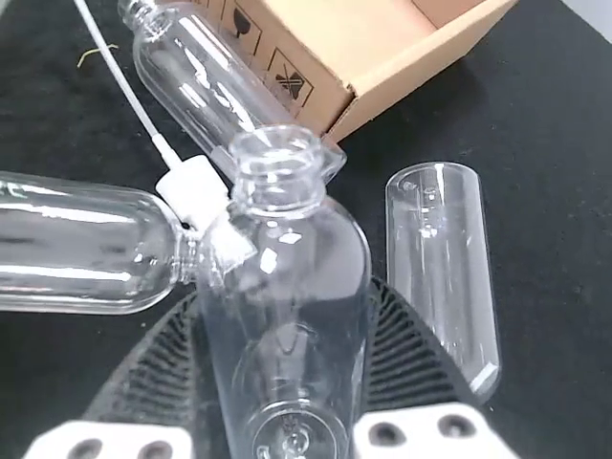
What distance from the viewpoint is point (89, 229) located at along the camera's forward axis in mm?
129

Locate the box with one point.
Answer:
[330,48]

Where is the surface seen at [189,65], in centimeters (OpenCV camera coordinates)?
(-4.0, -5.7, 15.7)

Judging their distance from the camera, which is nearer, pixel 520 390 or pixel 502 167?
pixel 520 390

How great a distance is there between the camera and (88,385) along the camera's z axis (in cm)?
14.1

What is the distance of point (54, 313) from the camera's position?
14.4cm

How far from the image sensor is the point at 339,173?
20.3 cm

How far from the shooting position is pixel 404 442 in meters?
0.08

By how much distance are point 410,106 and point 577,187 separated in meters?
0.12

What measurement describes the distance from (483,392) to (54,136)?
0.600 ft

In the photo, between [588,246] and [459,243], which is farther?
[588,246]

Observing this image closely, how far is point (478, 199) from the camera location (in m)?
0.18

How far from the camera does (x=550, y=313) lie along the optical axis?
8.62 inches

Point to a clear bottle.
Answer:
(282,288)

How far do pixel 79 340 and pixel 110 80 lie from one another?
10.3 centimetres

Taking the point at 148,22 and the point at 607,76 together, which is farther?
the point at 607,76

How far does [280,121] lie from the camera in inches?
6.34

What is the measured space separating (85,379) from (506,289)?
7.34 inches

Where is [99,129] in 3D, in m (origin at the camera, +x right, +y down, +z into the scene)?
(-0.078, -0.037, 0.170)
